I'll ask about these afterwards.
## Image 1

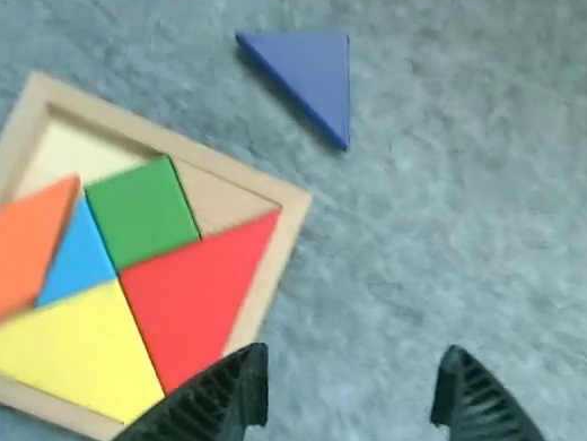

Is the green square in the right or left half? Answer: left
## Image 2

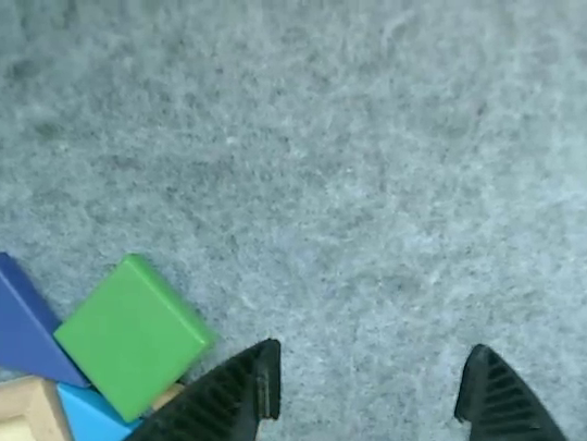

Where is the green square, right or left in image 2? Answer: left
